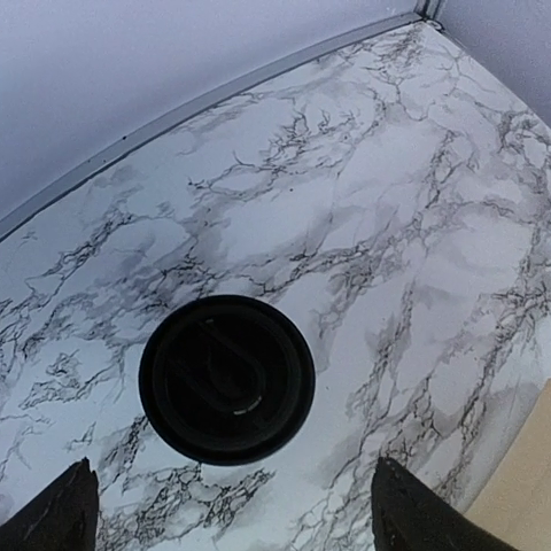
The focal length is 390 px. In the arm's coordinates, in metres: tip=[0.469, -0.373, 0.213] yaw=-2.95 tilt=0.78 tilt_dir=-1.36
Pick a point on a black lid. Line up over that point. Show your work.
Black lid: at (226, 378)
Going straight down, the gripper lands at: (237, 456)
Error right in the picture ~ -0.005 m
Error up in the picture ~ 0.039 m
Picture right, in the arm's axes = (cos(yaw), sin(yaw)) = (cos(-2.95), sin(-2.95)) = (-0.982, -0.190)
Picture up, in the arm's axes = (-sin(yaw), cos(yaw)) = (0.190, -0.982)
Move = error right * picture right + error up * picture up = -0.005 * (-0.982, -0.190) + 0.039 * (0.190, -0.982) = (0.012, -0.037) m
New position = tip + move = (0.469, -0.373) + (0.012, -0.037) = (0.481, -0.410) m
Length of the move = sqrt(0.012**2 + (-0.037)**2) = 0.039 m
Lined up to begin with (within 0.02 m)? 0.039 >= 0.02, so no
